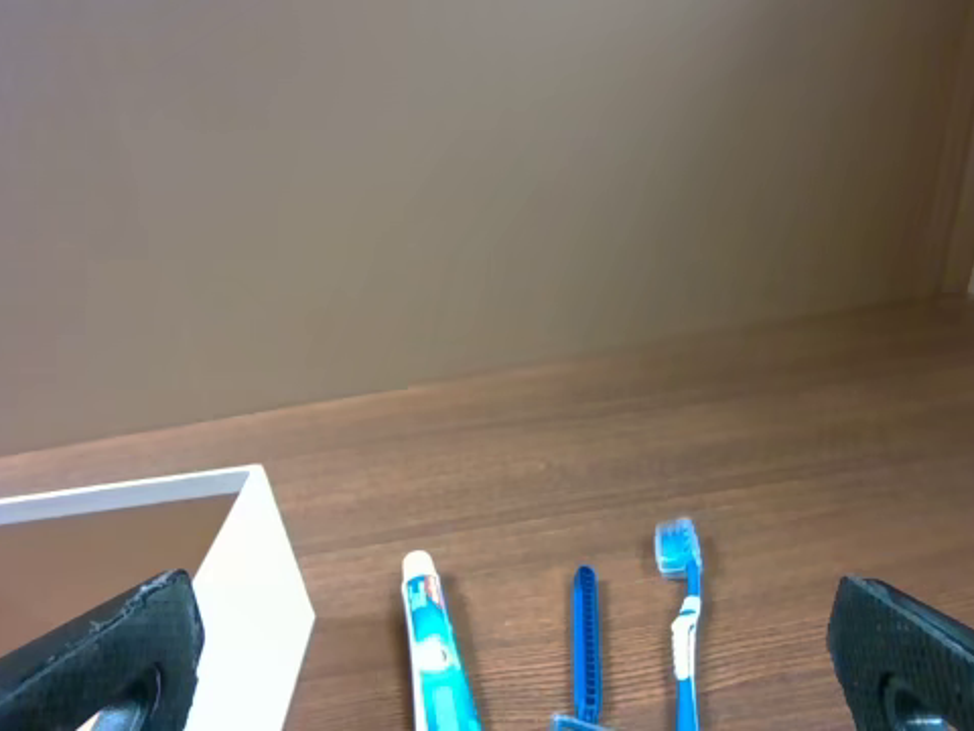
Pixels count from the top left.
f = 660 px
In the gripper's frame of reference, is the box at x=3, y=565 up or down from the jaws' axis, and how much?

It's 15.8 centimetres down in the gripper's frame.

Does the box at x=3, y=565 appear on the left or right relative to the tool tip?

I'm going with left.

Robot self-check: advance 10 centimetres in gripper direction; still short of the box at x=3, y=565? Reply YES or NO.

YES

